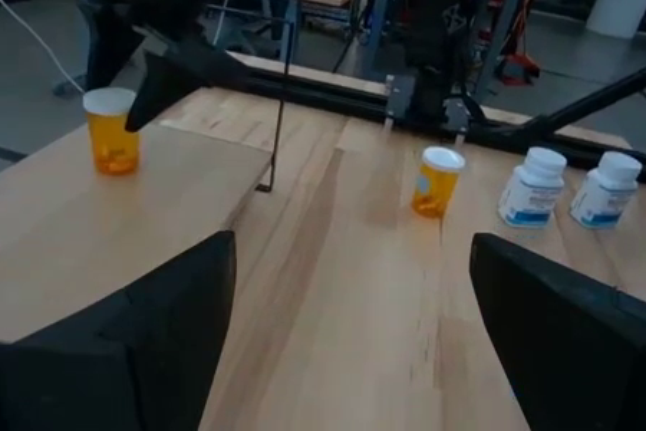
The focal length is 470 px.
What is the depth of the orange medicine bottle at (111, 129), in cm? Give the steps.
Physical span ≈ 7.6 cm
Endpoints: (107, 87), (116, 175)
Apparent span = √((116 − 107)² + (175 − 87)²) = 88 px
Depth = focal length × physical span / apparent span = 470 × 7.6 / 88 = 40.6 cm
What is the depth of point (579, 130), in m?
0.785
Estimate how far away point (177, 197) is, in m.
0.395
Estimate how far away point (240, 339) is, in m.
0.336
